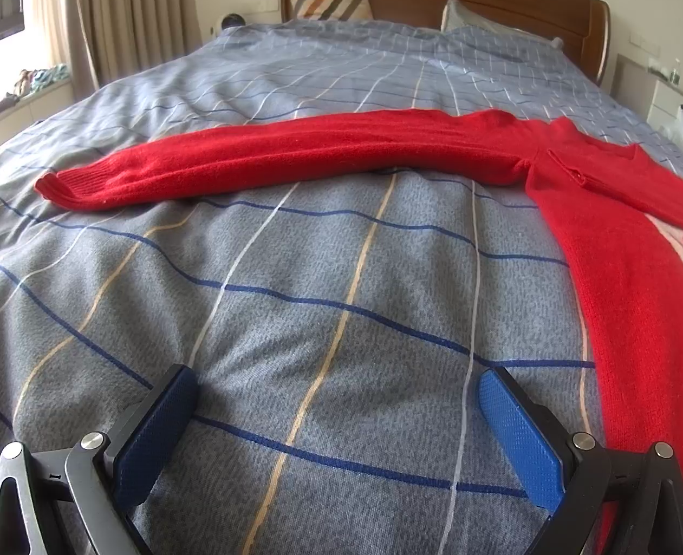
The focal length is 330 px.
The camera is separated from pixel 479,322 by 109 millimetres.
Of pixel 190,50 and pixel 535,343, the lower depth value goes to pixel 535,343.
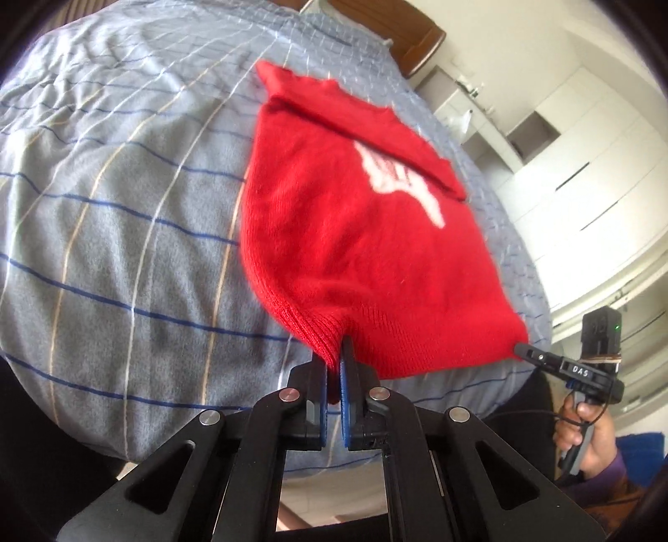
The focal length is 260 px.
The camera is separated from pixel 305,426 by 65 millimetres.
Of pixel 275,301 and pixel 190,115, the lower depth value goes to pixel 275,301.
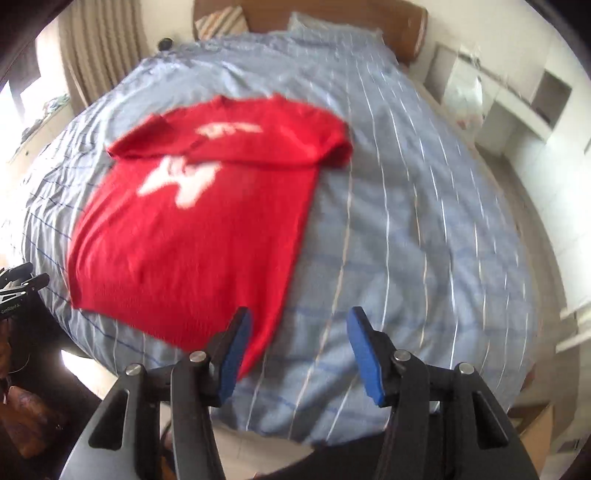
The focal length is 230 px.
The camera is separated from pixel 346,219 by 239 millimetres.
Of pixel 343,188 and pixel 427,120, the lower depth value goes to pixel 343,188.
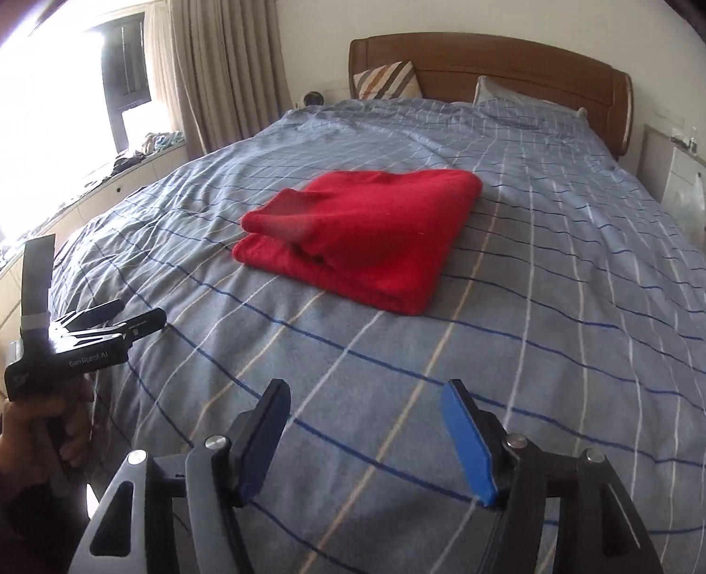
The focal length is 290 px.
The camera is separated from pixel 274,287 by 224 millimetres.
Of pixel 245,292 and pixel 534,346, the lower depth value goes to pixel 534,346.
